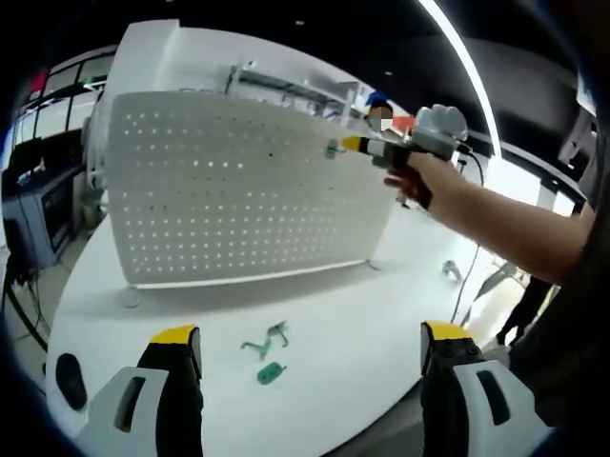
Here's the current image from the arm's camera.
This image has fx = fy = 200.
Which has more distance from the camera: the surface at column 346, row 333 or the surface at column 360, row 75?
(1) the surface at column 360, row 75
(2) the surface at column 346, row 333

1

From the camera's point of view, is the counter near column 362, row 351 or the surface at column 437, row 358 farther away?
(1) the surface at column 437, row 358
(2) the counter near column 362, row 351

2

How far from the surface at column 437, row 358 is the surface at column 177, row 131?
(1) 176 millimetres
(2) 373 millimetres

2

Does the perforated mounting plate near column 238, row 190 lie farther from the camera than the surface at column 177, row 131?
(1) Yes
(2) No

1

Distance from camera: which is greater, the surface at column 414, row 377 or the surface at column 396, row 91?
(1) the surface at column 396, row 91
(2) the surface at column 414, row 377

1

